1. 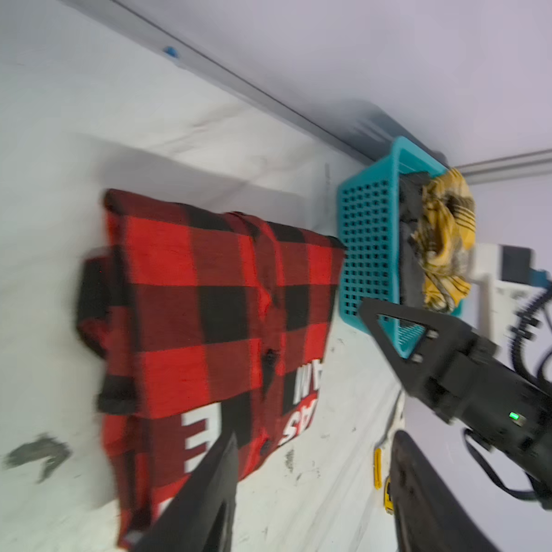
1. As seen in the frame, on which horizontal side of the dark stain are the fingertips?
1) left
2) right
2
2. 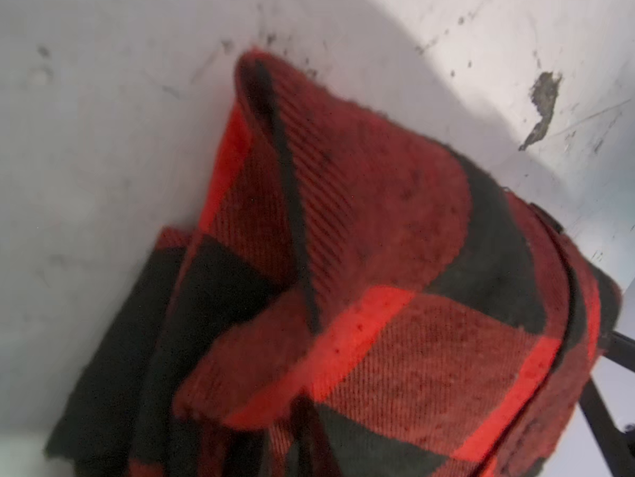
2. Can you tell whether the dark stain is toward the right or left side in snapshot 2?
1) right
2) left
1
